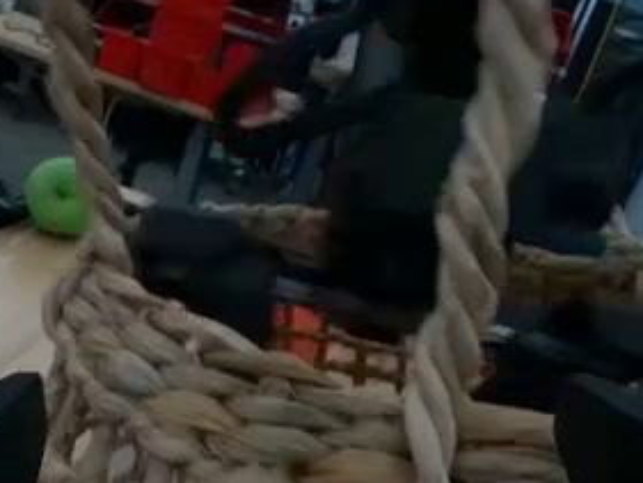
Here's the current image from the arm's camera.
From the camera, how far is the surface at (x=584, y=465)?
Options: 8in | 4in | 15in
4in

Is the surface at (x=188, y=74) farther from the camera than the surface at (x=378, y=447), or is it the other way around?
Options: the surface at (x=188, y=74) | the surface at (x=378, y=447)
the surface at (x=188, y=74)

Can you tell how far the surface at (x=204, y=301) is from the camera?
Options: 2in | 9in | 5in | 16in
9in

